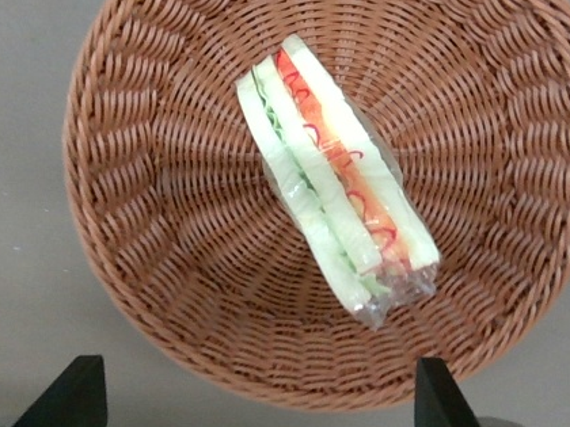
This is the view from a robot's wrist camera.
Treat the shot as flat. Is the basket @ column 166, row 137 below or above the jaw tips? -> above
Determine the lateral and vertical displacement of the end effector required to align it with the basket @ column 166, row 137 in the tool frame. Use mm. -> 72 to the left / 61 up
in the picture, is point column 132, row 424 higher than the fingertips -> no
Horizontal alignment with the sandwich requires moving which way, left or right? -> right
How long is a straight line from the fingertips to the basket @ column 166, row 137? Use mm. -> 197
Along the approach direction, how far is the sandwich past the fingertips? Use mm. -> 86
